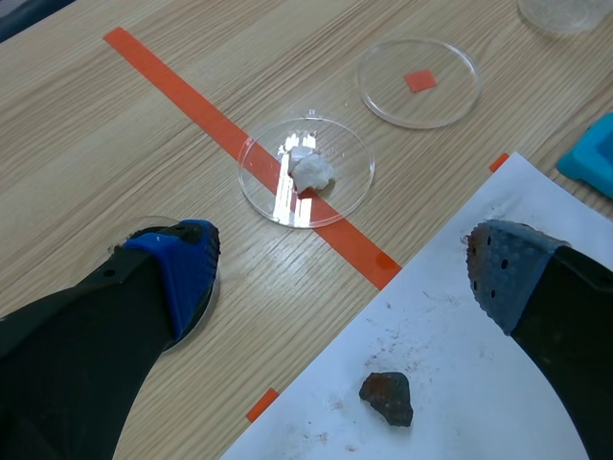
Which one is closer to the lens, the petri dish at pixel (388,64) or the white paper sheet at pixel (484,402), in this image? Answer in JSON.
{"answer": "white paper sheet"}

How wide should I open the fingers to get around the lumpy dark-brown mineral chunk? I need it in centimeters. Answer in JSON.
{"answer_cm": 2.3}

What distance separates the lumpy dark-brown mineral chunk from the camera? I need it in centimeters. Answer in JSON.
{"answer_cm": 18.6}

